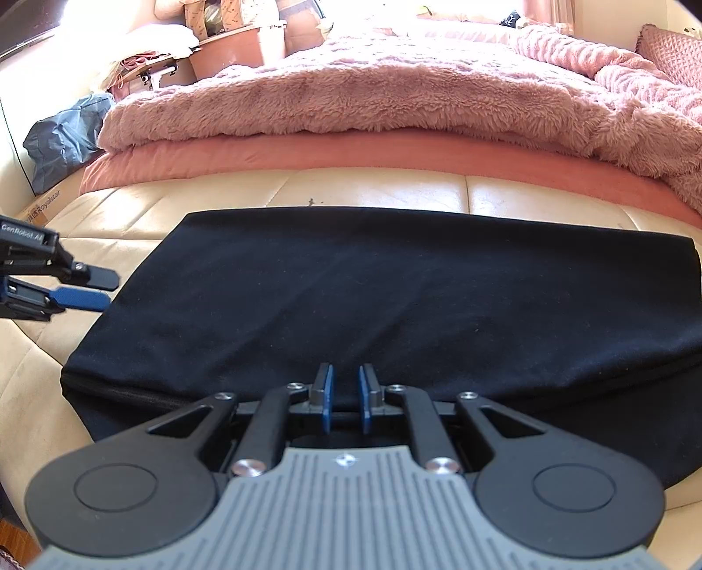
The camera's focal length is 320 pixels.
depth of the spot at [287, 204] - 0.316 m
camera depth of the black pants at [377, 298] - 0.180 m
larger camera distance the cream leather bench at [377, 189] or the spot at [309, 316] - the cream leather bench at [377, 189]
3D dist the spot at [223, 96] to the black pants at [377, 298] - 0.455 m
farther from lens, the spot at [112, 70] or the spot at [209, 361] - the spot at [112, 70]
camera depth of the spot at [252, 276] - 0.207 m
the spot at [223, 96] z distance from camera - 0.427 m
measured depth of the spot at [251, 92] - 0.412 m
